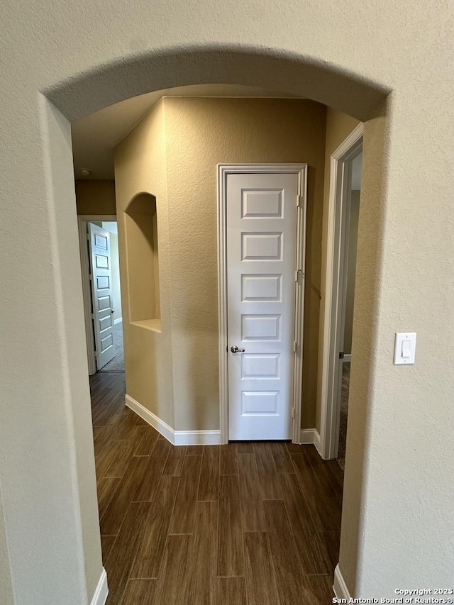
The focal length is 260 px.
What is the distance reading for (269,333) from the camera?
2162mm

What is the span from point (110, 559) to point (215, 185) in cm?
240

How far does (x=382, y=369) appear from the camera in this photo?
981 millimetres

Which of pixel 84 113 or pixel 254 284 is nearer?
pixel 84 113

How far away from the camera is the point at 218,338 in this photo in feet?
7.07

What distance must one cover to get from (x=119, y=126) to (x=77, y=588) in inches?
118

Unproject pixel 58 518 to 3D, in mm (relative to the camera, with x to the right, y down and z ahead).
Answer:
(-659, 847, 1036)

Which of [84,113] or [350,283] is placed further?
[350,283]

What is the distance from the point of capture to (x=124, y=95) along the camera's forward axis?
0.99 m

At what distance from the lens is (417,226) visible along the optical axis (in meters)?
0.93

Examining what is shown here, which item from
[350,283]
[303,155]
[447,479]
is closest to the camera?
[447,479]

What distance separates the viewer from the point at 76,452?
1.03m

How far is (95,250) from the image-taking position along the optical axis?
13.2 ft

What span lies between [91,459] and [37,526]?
0.27 metres

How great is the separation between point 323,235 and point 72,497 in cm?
214

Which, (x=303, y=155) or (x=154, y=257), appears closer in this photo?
(x=303, y=155)

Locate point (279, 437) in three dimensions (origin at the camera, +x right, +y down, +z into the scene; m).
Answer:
(0.46, 1.17, 2.29)

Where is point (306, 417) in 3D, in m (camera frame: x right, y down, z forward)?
(0.69, 0.99, 2.28)

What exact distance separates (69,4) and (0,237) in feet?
2.52

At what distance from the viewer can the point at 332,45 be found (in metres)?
0.84

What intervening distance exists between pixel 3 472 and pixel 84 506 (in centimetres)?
34

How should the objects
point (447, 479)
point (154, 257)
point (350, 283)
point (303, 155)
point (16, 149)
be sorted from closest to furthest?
point (16, 149) < point (447, 479) < point (303, 155) < point (154, 257) < point (350, 283)

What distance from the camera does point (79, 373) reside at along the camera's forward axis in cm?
107
